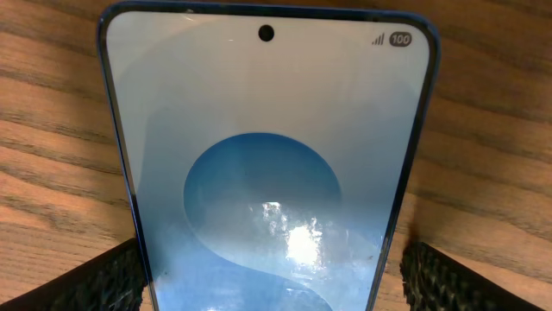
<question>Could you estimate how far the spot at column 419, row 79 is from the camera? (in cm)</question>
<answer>6.8 cm</answer>
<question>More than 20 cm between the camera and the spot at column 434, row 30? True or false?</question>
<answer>false</answer>
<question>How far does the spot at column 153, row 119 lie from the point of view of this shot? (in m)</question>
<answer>0.072 m</answer>
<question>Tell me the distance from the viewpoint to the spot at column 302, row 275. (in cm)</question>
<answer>9.0 cm</answer>
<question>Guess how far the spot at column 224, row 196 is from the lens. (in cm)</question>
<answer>7.9 cm</answer>
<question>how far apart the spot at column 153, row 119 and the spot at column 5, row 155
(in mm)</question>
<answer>50 mm</answer>
